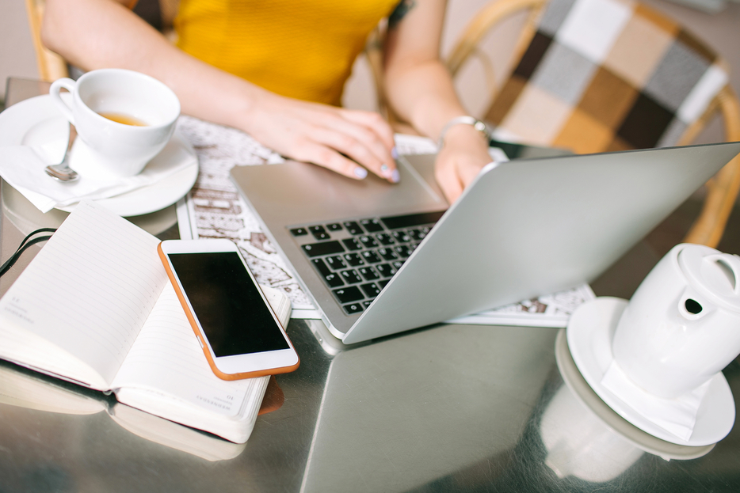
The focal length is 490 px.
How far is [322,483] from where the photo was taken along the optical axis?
33cm

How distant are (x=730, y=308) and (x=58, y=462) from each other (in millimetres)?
484

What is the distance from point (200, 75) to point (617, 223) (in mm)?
542

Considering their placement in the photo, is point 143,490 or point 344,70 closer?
point 143,490

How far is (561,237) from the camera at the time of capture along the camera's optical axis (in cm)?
45

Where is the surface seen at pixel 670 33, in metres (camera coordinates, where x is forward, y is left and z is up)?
(1.07, -0.65, 0.46)

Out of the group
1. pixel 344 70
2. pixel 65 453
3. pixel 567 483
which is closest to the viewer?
pixel 65 453

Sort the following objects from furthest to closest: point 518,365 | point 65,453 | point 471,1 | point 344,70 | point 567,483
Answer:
point 471,1 > point 344,70 > point 518,365 > point 567,483 > point 65,453

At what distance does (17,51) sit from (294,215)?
4.18ft

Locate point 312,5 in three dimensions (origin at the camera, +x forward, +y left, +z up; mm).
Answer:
(808, 95, 399)

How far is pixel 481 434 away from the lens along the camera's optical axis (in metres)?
0.41

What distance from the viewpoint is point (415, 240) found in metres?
0.56

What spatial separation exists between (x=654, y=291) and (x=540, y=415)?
0.48 ft

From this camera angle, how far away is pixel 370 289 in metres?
0.47

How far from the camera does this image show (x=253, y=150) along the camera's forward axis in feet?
2.11

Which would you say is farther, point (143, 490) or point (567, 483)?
point (567, 483)

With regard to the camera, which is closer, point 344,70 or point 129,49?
point 129,49

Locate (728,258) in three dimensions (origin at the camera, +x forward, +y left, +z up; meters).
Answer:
(0.42, -0.30, -0.01)

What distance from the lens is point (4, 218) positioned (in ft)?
1.38

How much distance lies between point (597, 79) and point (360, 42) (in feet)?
1.95

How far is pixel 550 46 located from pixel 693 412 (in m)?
0.94

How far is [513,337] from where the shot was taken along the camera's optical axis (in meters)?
0.51

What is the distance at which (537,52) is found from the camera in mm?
1168
